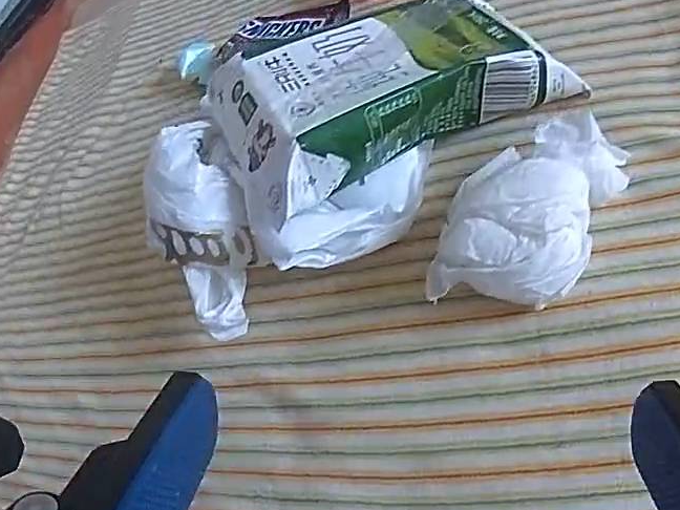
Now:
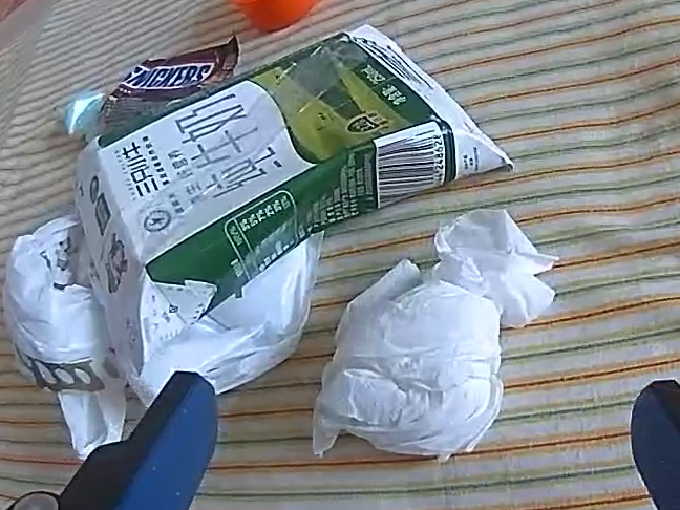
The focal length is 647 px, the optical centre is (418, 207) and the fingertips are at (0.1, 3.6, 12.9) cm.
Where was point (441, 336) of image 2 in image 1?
[546, 190]
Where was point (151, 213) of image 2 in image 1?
[296, 104]
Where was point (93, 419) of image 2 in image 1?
[215, 290]
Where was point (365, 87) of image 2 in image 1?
[472, 26]
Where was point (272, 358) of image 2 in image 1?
[388, 235]
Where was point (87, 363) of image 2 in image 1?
[220, 235]
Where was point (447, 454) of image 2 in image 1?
[543, 304]
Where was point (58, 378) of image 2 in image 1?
[190, 248]
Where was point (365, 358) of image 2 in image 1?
[483, 208]
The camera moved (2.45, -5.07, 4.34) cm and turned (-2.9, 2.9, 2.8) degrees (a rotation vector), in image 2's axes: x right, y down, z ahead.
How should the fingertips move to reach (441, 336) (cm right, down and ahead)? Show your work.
In image 1: (546, 190)
Lens distortion: small
Without the rotation = (546, 190) rotated by (2.9, -2.9, -2.8) degrees = (511, 152)
Parallax in y = 152 - 336 = -184 px
Pixels from centre = 152 - 207 = -55 px
Depth = (focal length × move down - pixels from centre × move ahead) / parallax = (647 × (-5.07) - (-55) × 4.34) / (-184) = (-3280.29 - (-238.7)) / (-184) = -3041.59 / (-184) = 16.5 cm
Right of the camera = (x - centre x) × depth / focal length = (441 - 418) × 16.5 / 647 = 0.6 cm
Down from the camera = (y - centre y) × depth / focal length = (336 - 207) × 16.5 / 647 = 3.3 cm
From the fingertips = (right, down, depth) - fingertips = (0.6, 3.3, 16.5) - (0.1, 3.6, 12.9) = (0.5, -0.3, 3.6) cm
Between the fingers? no
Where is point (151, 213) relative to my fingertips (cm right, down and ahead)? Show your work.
In image 1: (296, 104)
Lens distortion: large, but it has little effect on this depth
Without the rotation = (296, 104) rotated by (2.9, -2.9, -2.8) degrees = (255, 76)
Parallax in y = 76 - 213 = -137 px
Pixels from centre = 76 - 207 = -131 px
Depth = (focal length × move down - pixels from centre × move ahead) / parallax = (647 × (-5.07) - (-131) × 4.34) / (-137) = (-3280.29 - (-568.54)) / (-137) = -2711.75 / (-137) = 19.8 cm
Right of the camera ≈ -8.7 cm
Down from the camera ≈ 0.2 cm
From the fingertips = (right, down, depth) - fingertips = (-8.7, 0.2, 19.8) - (0.1, 3.6, 12.9) = (-8.8, -3.4, 6.9) cm
Between the fingers? no
